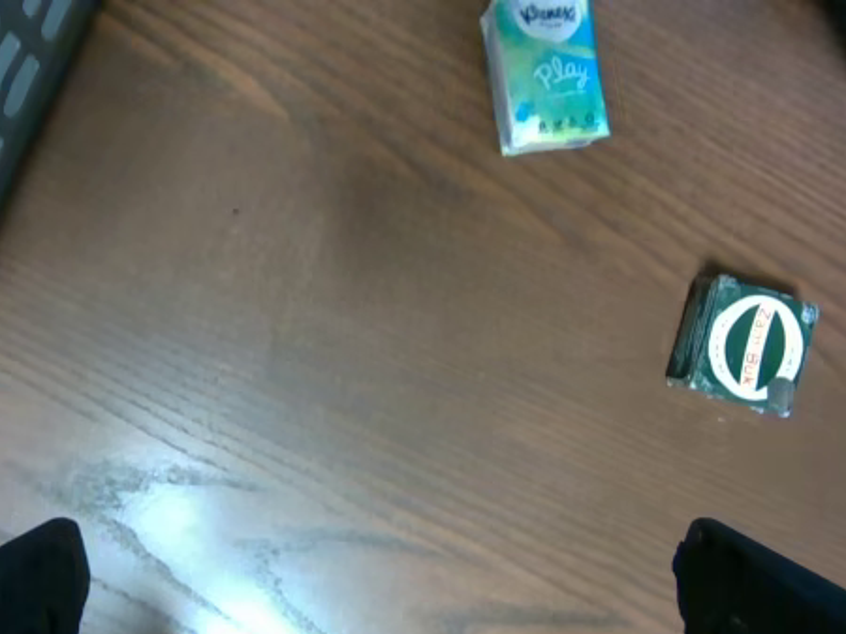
(1) How far to the side of the end effector does the green packet at column 549, row 104 lie, in cm?
Solution: right: 8.5
(2) How far should the end effector advance along its axis to be level with the green packet at column 549, row 104, in cm? Leave out the unit.
Solution: 24.8
(3) Is moving up or moving down in the wrist cam view what aims the gripper at the green packet at column 549, row 104?
Solution: up
